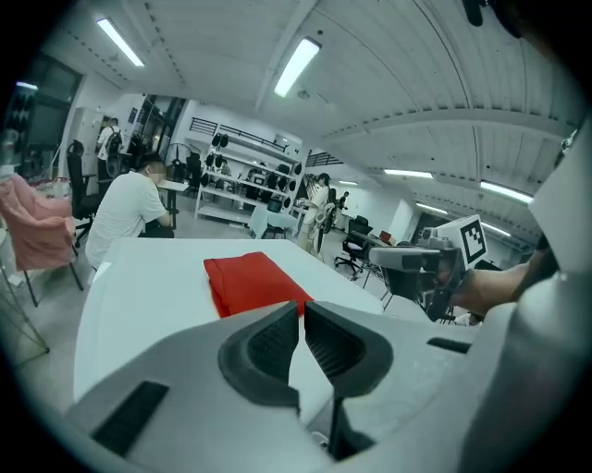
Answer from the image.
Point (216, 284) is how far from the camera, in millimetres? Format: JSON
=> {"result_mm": 264}
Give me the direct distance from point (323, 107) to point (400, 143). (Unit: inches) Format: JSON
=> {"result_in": 68.2}
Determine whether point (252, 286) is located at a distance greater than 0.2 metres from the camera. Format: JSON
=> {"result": true}
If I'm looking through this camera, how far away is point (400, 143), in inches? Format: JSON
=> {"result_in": 86.6}
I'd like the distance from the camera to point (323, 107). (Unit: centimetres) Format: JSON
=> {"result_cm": 213.5}
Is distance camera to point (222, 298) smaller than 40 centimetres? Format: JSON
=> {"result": true}
